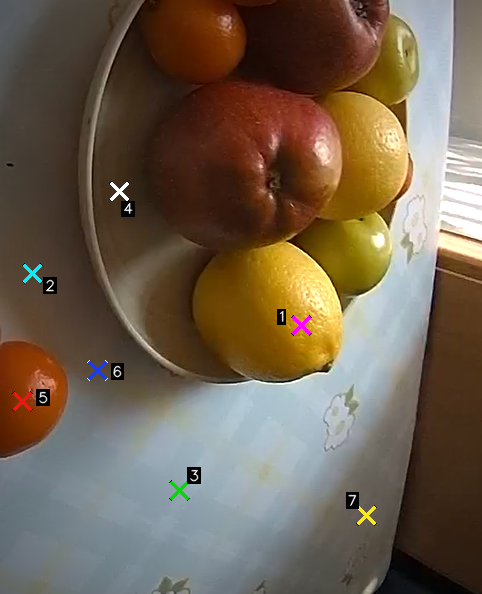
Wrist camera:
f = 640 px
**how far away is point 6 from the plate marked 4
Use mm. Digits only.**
76

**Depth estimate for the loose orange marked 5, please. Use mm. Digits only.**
200

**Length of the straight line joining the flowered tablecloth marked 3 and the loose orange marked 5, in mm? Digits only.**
145

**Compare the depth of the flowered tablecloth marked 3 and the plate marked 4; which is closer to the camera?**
plate

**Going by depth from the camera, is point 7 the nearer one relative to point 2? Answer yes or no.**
no

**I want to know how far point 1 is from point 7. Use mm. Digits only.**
333

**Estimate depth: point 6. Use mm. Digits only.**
259

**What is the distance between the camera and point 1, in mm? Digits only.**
248

